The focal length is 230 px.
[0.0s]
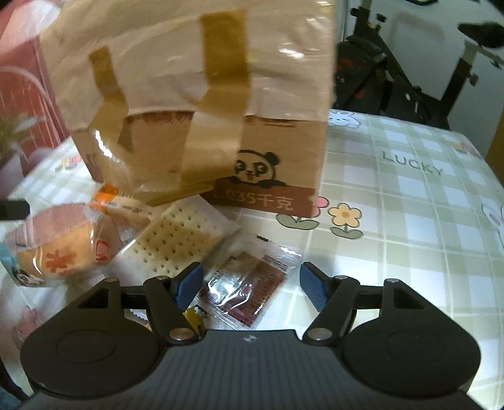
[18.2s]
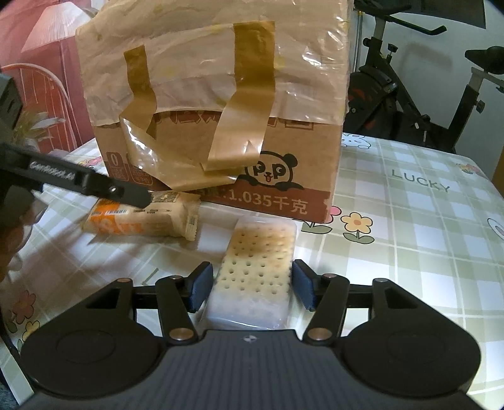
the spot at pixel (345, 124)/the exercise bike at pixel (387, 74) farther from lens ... The spot at pixel (345, 124)
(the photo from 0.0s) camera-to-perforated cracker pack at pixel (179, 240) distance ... 7 in
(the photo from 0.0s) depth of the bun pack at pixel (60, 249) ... 4 in
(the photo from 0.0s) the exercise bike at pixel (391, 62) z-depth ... 32 in
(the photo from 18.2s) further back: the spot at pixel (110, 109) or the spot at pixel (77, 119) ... The spot at pixel (77, 119)
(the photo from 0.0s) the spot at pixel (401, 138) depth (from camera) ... 11 in
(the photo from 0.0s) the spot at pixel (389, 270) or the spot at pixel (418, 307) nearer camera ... The spot at pixel (418, 307)
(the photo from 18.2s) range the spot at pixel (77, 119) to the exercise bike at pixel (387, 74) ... 52 in
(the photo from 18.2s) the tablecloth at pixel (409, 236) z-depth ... 7 in
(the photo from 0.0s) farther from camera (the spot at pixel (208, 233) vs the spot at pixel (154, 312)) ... The spot at pixel (208, 233)
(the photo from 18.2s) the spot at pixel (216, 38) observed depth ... 5 in
